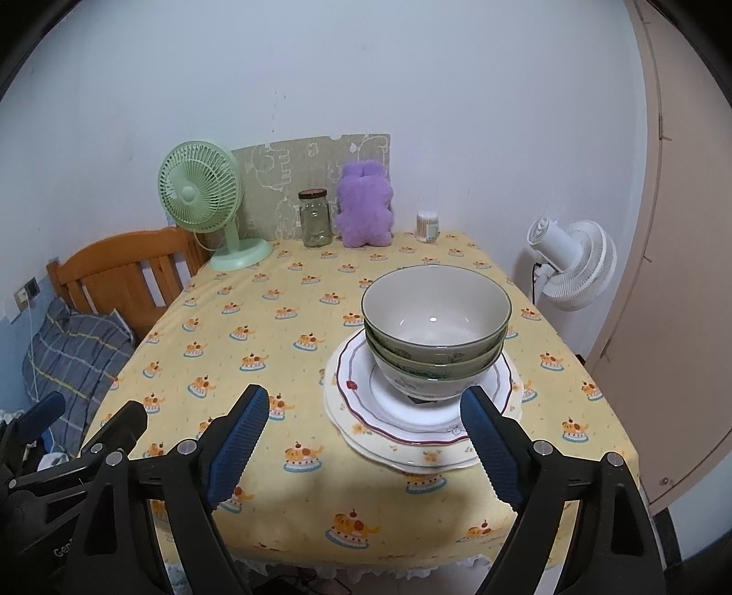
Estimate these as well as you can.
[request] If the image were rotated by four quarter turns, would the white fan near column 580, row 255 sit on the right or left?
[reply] Right.
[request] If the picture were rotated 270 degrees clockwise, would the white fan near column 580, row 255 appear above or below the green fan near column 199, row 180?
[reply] Above.
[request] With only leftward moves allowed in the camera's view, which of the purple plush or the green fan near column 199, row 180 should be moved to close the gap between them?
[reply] The purple plush.
